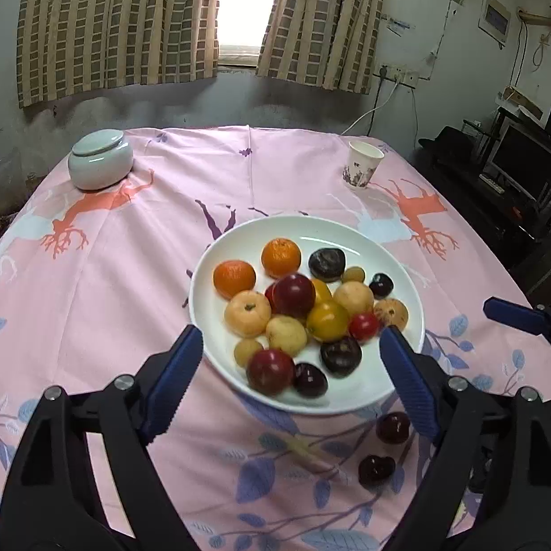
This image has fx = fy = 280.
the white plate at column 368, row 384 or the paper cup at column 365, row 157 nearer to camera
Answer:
The white plate
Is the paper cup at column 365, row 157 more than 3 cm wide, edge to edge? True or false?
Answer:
True
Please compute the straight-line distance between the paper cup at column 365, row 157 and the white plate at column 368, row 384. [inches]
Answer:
Approx. 15.3 in
